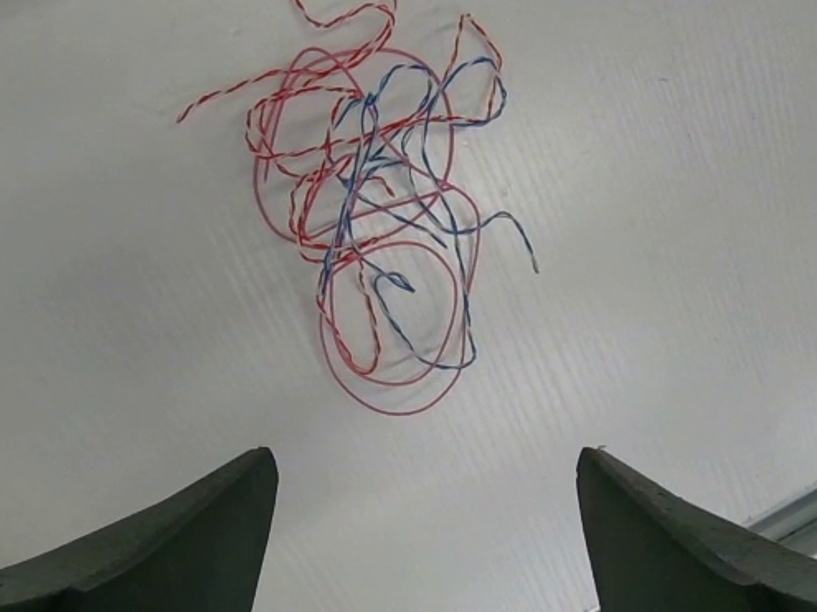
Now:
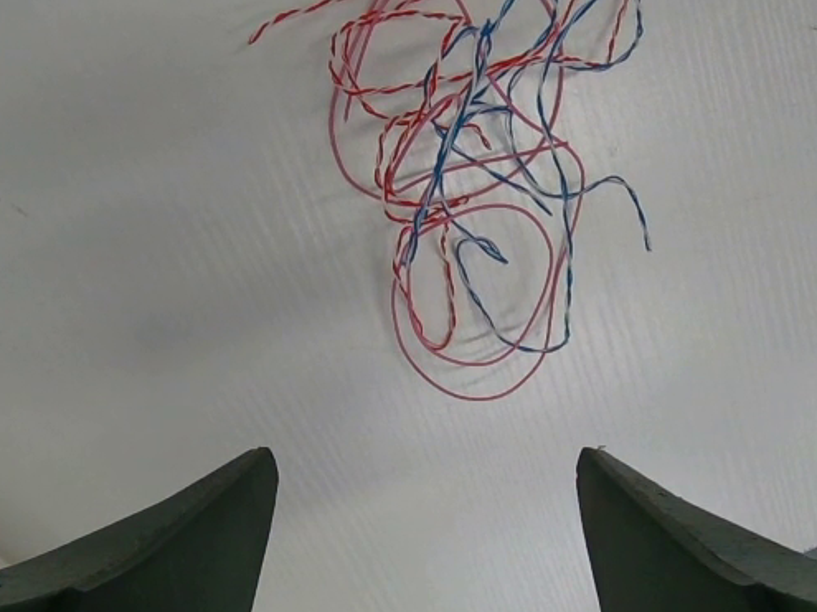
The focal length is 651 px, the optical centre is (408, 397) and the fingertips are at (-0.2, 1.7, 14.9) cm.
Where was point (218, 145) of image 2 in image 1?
[157, 209]
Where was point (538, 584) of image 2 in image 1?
[482, 586]
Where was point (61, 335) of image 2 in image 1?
[26, 382]
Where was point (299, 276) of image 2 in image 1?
[237, 317]
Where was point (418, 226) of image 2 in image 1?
[329, 264]
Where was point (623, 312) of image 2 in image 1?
[529, 329]
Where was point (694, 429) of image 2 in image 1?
[606, 429]
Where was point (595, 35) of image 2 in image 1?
[477, 96]
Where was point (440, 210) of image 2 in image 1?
[352, 251]
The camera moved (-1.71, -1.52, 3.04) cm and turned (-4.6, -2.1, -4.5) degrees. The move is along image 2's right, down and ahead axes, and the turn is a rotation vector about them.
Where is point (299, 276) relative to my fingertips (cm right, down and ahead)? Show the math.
Match in image 1: (237, 317)
Lens distortion: small
Corrected for the turn = (237, 317) rotated by (4.6, 2.1, 4.5) degrees = (269, 252)
Disparity in x = 269 − 299 = -30 px
Pixels from centre = 269 − 408 = -139 px
Depth = (focal length × move right − pixels from centre × move ahead) / disparity = (651 × (-1.71) − (-139) × 3.04) / (-30) = (-1113.21 − (-422.56)) / (-30) = -690.65 / (-30) = 23.0 cm
Right of the camera = (x − centre x) × depth / focal length = (299 − 408) × 23.0 / 651 = -3.9 cm
Down from the camera = (y − centre y) × depth / focal length = (276 − 397) × 23.0 / 651 = -4.3 cm
From the fingertips = (right, down, depth) − fingertips = (-3.9, -4.3, 23.0) − (-0.2, 1.7, 14.9) = (-3.7, -6.0, 8.1) cm
Is that point where the fingertips would close? no
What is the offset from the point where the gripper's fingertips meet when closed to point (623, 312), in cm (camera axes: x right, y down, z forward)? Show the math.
Match in image 1: (529, 329)
Lens distortion: small
Corrected for the turn = (529, 329) rotated by (4.6, 2.1, 4.5) degrees = (563, 286)
Disparity in x = 563 − 623 = -60 px
Pixels from centre = 563 − 408 = 155 px
Depth = (focal length × move right − pixels from centre × move ahead) / disparity = (651 × (-1.71) − 155 × 3.04) / (-60) = (-1113.21 − 471.2) / (-60) = -1584.41 / (-60) = 26.4 cm
Right of the camera = (x − centre x) × depth / focal length = (623 − 408) × 26.4 / 651 = 8.7 cm
Down from the camera = (y − centre y) × depth / focal length = (312 − 397) × 26.4 / 651 = -3.4 cm
From the fingertips = (right, down, depth) − fingertips = (8.7, -3.4, 26.4) − (-0.2, 1.7, 14.9) = (8.9, -5.1, 11.5) cm
Is that point where the fingertips would close? no
